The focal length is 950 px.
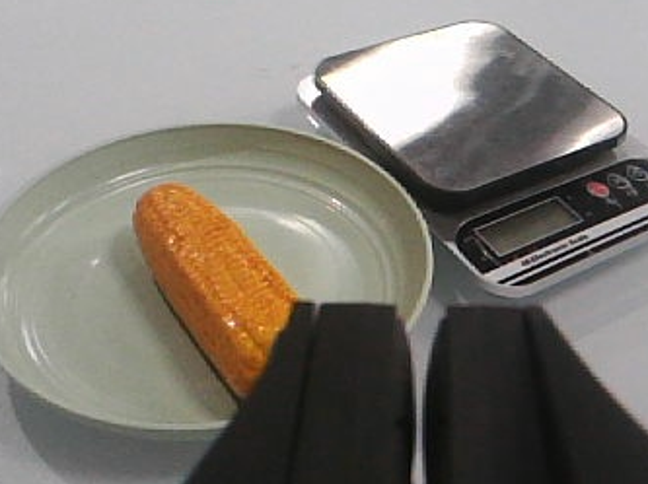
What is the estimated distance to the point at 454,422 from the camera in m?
0.092

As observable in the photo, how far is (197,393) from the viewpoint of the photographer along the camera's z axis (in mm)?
401

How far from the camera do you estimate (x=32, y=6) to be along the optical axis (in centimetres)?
66.0

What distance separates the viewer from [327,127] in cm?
52.2

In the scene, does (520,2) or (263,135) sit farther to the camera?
(520,2)

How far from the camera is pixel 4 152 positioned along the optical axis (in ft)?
1.754

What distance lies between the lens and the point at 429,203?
18.34 inches

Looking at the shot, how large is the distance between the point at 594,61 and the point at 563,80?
106 millimetres

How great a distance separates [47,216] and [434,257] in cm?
18.4

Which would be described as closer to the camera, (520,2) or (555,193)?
(555,193)

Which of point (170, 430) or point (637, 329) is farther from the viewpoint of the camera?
point (637, 329)

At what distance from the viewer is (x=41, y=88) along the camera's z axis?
584mm

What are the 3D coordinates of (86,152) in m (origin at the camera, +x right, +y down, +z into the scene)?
(-0.117, -0.045, 0.487)

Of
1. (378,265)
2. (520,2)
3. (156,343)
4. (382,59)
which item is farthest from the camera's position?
(520,2)

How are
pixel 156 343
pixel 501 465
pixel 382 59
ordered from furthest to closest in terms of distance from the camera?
1. pixel 382 59
2. pixel 156 343
3. pixel 501 465

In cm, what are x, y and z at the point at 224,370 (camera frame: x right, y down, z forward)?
(-3.8, 4.9, 38.5)

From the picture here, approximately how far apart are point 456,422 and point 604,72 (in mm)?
567

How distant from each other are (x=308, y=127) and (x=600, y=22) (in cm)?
25.5

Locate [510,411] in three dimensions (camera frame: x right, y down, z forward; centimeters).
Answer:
(1.8, 1.6, 9.4)

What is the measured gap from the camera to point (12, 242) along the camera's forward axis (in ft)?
1.471

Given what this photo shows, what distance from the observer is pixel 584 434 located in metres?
0.084
